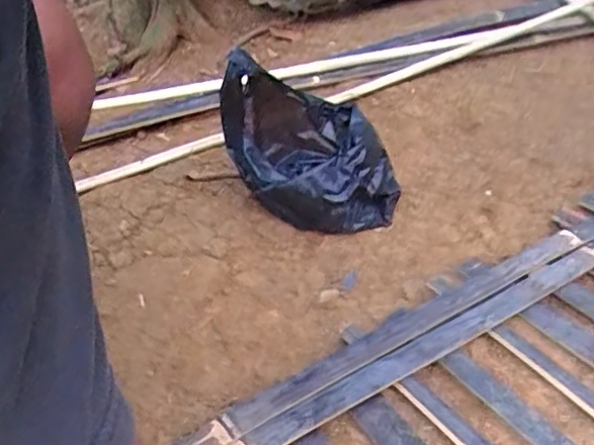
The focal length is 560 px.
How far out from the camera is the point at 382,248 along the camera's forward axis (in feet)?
2.205

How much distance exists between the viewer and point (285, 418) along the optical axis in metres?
0.480

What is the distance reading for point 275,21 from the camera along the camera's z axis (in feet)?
4.111

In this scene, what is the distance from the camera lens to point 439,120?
889 millimetres

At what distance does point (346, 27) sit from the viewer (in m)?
1.227

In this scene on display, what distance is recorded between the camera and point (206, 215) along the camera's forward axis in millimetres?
730

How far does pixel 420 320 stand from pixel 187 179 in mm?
393

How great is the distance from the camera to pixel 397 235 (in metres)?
0.694

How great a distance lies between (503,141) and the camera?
868 mm

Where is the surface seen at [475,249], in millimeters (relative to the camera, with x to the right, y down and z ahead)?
(212, 32, 677)

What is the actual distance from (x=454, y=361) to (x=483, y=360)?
0.032 metres

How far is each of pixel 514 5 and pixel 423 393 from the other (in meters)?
1.088

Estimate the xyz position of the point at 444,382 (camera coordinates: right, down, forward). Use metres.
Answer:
(0.137, 0.149, 0.527)

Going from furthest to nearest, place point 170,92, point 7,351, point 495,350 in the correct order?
point 170,92 → point 495,350 → point 7,351

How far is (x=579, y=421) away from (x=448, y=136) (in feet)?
1.662

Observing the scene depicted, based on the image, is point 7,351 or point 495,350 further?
point 495,350

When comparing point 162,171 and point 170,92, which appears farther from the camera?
point 170,92

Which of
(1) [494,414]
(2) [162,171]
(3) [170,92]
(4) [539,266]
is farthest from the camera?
(3) [170,92]

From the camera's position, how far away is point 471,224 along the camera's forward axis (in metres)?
0.702

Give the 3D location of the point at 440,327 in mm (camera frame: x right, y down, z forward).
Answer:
(139, 102, 550)

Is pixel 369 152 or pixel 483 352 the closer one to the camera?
pixel 483 352

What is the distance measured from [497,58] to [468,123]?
0.223 m

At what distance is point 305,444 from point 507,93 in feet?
2.348
